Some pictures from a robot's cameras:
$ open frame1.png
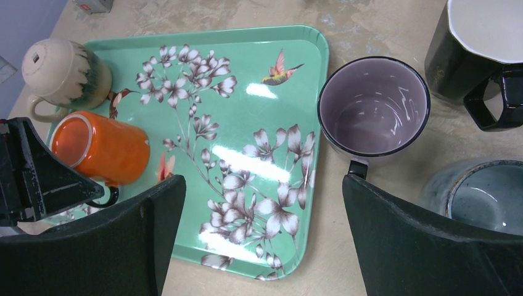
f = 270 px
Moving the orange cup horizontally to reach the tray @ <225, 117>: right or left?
right
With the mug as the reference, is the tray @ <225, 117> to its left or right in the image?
right
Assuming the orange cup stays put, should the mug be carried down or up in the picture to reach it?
down
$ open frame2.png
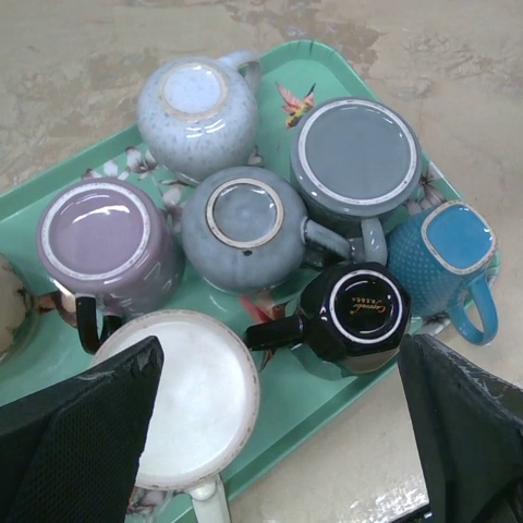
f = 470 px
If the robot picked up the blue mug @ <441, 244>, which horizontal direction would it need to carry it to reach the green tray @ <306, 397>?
left
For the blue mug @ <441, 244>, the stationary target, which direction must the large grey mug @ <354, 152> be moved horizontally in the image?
right
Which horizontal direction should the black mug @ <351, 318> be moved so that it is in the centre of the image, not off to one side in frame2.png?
left
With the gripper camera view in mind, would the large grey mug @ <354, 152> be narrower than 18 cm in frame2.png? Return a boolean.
true
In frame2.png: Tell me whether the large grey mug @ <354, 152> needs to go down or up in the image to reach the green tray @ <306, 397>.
down
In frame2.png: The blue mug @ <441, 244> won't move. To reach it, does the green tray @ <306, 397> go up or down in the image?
up
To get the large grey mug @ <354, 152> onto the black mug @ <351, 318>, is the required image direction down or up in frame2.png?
down
